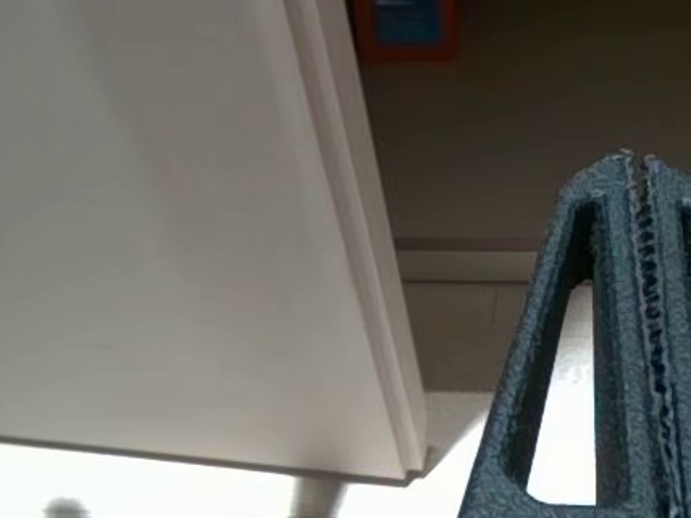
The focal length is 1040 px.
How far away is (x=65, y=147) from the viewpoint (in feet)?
2.214

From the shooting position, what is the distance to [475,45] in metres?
1.168

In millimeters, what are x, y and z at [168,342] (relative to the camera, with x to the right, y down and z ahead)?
(-128, 63, 818)

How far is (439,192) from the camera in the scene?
1057 mm

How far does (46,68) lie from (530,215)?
20.62 inches

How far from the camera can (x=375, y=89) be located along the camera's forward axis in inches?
45.38

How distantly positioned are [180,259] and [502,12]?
2.006 feet

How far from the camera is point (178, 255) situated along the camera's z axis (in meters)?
0.732

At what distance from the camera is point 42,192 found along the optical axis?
71.4 centimetres

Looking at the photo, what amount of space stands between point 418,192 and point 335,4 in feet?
1.659

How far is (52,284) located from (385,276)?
245 millimetres

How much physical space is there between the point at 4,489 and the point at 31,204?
354 mm

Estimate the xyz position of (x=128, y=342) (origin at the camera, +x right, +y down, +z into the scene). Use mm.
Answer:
(-160, 63, 831)

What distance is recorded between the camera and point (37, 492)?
96.7 cm

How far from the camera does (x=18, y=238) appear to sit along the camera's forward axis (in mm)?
759

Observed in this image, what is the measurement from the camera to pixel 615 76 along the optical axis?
1.104m

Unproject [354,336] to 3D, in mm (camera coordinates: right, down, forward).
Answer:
(9, 55, 753)

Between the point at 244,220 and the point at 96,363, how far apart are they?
0.246 m
